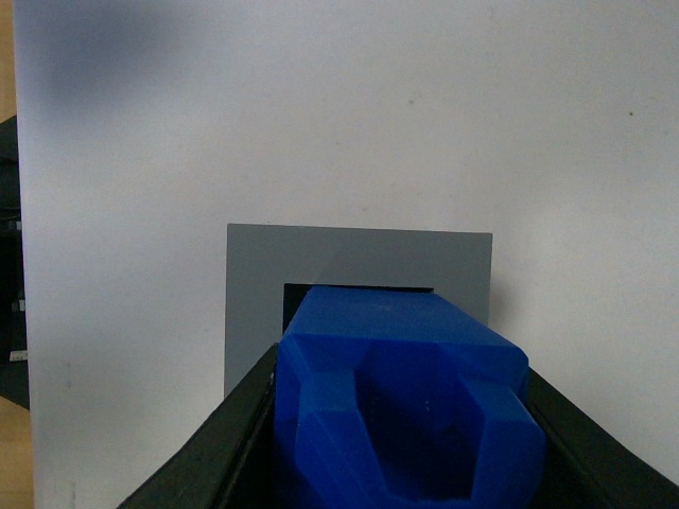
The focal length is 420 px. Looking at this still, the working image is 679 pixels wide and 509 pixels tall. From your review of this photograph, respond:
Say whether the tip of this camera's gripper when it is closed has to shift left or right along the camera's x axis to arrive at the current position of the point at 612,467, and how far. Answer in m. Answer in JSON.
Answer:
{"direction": "right", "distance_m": 0.033}

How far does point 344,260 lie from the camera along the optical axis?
5.34 inches

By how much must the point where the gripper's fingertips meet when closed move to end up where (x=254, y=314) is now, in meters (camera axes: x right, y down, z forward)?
(-0.035, -0.005, 0.035)

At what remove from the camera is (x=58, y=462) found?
215 mm

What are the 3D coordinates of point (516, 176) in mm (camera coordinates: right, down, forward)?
(92, -43, 220)

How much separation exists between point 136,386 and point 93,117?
5.53 inches

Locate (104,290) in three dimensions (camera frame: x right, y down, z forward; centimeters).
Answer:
(-12.1, 1.6, 21.5)

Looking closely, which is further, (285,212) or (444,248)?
(285,212)

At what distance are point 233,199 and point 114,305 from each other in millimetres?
82

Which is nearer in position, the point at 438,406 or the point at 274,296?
the point at 438,406

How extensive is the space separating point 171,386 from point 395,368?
177 mm

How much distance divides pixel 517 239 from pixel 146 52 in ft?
0.705

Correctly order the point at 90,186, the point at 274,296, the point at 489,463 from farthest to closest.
the point at 90,186, the point at 274,296, the point at 489,463

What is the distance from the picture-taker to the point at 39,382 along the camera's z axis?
21.4 cm

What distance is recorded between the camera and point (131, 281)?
21.6 cm

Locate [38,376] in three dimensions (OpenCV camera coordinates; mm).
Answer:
(-154, 60, 214)

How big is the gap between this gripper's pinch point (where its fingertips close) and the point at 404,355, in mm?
27

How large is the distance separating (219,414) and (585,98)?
0.239 meters

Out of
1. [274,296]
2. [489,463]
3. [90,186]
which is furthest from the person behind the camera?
[90,186]

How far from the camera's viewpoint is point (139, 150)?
216mm

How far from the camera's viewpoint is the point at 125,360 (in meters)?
0.215

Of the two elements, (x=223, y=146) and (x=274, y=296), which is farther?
(x=223, y=146)

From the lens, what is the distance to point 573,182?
220 mm

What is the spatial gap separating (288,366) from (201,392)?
0.166m

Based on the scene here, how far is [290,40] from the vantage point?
0.715 feet

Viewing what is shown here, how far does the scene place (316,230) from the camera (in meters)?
0.135

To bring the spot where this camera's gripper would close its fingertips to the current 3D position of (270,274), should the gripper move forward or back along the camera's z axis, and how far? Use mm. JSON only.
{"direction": "forward", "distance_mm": 35}
